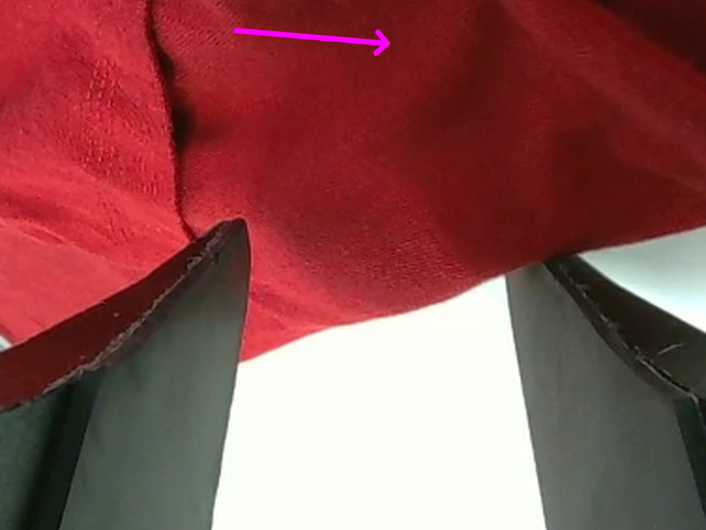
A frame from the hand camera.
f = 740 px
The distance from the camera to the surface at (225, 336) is 13 centimetres.
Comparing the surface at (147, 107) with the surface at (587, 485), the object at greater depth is the surface at (147, 107).
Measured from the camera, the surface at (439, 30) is 10 centimetres away.
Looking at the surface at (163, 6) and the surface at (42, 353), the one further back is the surface at (163, 6).
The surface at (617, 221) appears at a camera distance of 11 centimetres.
